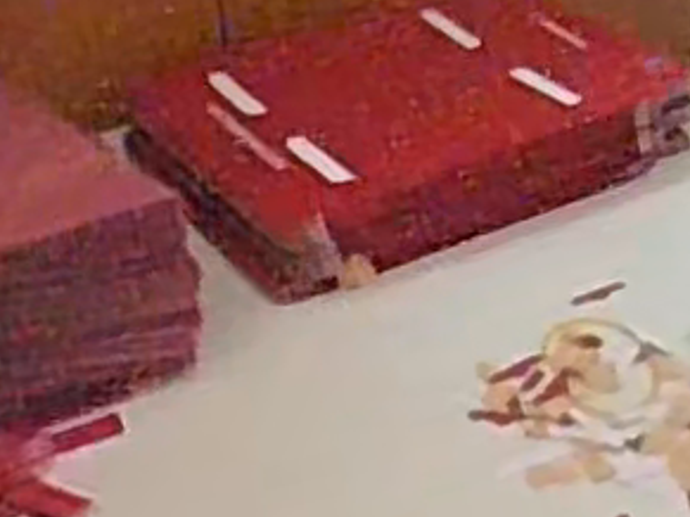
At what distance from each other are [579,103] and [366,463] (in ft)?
0.861

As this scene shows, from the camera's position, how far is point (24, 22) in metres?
0.768

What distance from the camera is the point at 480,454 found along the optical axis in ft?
1.834

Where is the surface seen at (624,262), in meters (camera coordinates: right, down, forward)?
(0.134, 0.002, 0.671)

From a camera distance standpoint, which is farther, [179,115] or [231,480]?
[179,115]

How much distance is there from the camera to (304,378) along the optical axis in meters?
0.609

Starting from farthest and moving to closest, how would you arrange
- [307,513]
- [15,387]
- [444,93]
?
[444,93] → [15,387] → [307,513]

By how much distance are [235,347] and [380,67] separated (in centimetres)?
22.0

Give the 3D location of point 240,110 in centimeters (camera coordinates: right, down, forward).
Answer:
(-5.4, -7.8, 75.9)

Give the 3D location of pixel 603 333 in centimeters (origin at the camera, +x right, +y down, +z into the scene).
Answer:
(11.3, 3.3, 61.7)

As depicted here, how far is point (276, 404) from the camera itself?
597 mm

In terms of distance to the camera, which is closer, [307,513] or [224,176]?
[307,513]

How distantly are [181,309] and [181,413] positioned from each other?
49 millimetres

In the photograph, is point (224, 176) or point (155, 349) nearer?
point (155, 349)

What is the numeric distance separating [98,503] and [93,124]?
26.6 cm

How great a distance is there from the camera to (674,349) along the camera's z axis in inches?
23.75

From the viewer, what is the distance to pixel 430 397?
1.935 feet

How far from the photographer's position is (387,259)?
0.674 meters

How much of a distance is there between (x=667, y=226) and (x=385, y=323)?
156mm

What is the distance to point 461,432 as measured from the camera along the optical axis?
57.0 cm

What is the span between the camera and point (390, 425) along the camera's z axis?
22.75 inches

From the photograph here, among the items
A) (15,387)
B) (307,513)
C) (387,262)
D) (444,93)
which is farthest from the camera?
(444,93)

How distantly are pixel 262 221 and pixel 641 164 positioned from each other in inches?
8.16
